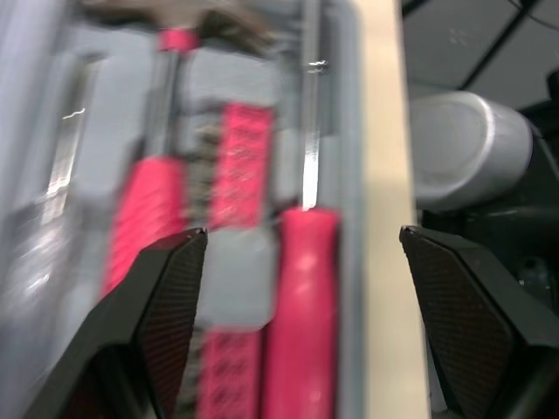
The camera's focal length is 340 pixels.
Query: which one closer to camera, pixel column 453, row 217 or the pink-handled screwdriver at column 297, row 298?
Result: pink-handled screwdriver at column 297, row 298
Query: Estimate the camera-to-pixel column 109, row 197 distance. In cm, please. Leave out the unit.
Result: 11.8
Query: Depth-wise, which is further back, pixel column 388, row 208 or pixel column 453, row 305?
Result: pixel column 388, row 208
